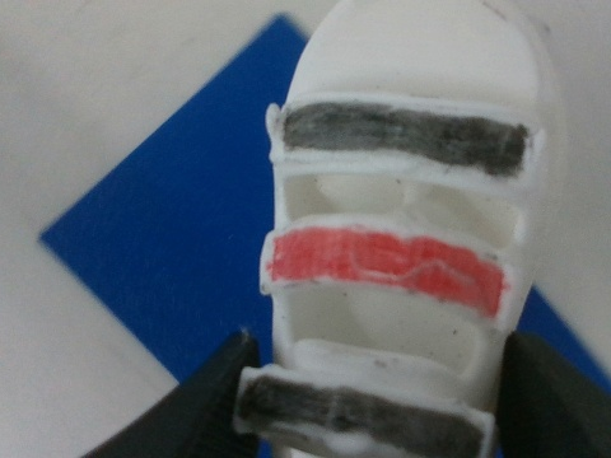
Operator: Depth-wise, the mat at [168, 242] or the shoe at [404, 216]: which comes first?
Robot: shoe
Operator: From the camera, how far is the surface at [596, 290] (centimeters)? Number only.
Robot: 17.2
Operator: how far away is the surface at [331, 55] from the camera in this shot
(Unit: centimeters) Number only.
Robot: 10.2
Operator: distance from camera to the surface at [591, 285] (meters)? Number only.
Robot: 0.172
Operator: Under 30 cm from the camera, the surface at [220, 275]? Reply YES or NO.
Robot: YES
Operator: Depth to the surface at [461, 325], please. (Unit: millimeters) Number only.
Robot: 88
